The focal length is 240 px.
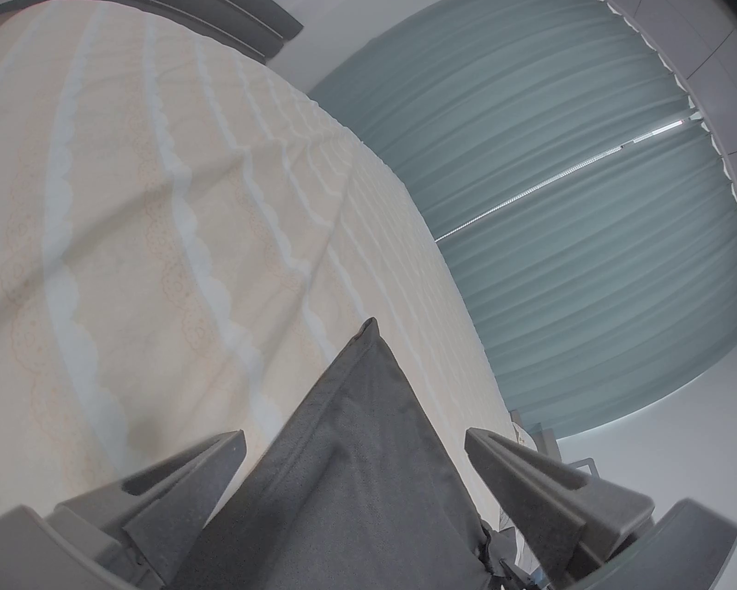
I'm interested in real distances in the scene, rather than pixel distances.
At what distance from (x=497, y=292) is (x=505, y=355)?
1.411ft

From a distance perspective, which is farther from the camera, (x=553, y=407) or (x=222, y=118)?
(x=553, y=407)

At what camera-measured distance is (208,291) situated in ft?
0.39

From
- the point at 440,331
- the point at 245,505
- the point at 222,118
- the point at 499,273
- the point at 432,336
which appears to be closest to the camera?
the point at 245,505

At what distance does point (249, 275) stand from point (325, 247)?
104 mm

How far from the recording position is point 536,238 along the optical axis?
49.90 inches

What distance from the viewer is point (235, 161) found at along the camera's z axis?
0.587 ft

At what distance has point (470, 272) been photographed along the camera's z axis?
1440 mm

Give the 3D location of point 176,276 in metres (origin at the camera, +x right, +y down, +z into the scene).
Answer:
(-0.102, -0.012, 0.105)

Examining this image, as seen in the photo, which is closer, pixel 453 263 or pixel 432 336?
pixel 432 336

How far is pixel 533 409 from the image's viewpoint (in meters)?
1.45

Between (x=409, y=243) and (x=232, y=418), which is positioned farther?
(x=409, y=243)

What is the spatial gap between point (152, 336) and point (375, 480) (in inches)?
6.96

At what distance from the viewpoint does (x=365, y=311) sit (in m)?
0.26

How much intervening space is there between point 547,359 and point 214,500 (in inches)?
72.45

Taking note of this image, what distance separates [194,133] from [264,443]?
241 mm

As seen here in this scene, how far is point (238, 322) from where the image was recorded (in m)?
0.13

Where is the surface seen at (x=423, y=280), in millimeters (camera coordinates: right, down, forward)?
(130, -35, 561)

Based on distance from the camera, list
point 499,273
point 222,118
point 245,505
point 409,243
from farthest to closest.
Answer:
point 499,273
point 409,243
point 222,118
point 245,505

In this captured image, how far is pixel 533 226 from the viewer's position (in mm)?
1260

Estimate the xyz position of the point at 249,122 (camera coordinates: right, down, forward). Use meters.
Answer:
(-0.134, -0.207, 0.230)

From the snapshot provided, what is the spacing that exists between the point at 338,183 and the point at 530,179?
1.43 m

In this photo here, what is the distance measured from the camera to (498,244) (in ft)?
4.44
